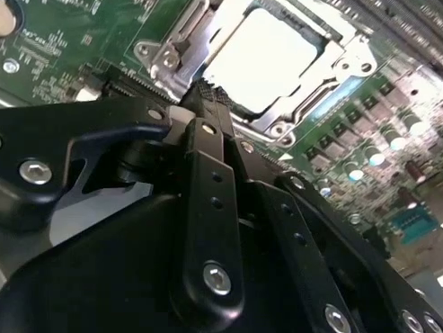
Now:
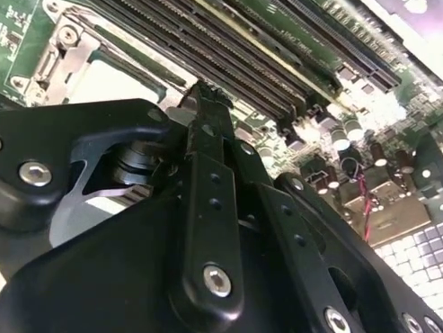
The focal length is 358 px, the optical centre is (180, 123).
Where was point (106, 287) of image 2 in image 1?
on the gripper
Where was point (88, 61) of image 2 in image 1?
[244, 13]
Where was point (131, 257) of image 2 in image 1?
on the gripper
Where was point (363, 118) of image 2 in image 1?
out of view
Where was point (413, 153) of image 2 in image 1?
out of view
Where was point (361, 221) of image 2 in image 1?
out of view
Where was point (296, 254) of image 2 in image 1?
on the gripper
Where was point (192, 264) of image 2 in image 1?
on the gripper
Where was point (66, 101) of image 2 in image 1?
[205, 66]
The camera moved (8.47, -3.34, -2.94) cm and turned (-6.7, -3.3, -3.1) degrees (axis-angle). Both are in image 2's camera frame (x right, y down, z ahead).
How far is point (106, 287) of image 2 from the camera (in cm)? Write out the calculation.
Match in image 1: it moves with the camera, so can't triangulate
Depth by eye ≈ 6.0 cm
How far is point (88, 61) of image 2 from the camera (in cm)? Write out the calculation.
Match in image 1: (244, 13)
Lens distortion: small
Without the rotation = (244, 13) rotated by (6.7, 3.3, 3.1) degrees = (276, -32)
Parallax in x = 276 − 88 = 188 px
Pixels from centre = 276 − 180 = 96 px
Depth = (focal length × move right − pixels from centre × move ahead) / parallax = (358 × 8.47 − 96 × (-2.94)) / 188 = (3032.26 − (-282.24)) / 188 = 3314.5 / 188 = 17.6 cm
